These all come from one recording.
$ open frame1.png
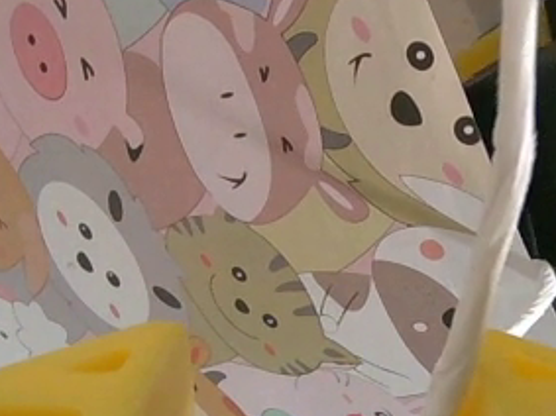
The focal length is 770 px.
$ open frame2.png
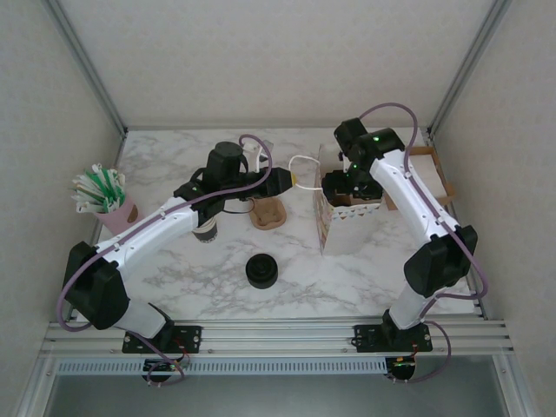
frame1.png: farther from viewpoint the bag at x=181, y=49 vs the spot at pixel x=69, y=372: the bag at x=181, y=49
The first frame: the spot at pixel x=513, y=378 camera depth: 7.8 centimeters
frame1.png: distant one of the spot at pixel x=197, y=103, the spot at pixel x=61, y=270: the spot at pixel x=61, y=270
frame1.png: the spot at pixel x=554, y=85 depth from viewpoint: 14.6 centimeters
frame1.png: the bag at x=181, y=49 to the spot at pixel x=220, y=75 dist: 1.2 centimeters
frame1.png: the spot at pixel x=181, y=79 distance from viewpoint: 18.1 centimeters
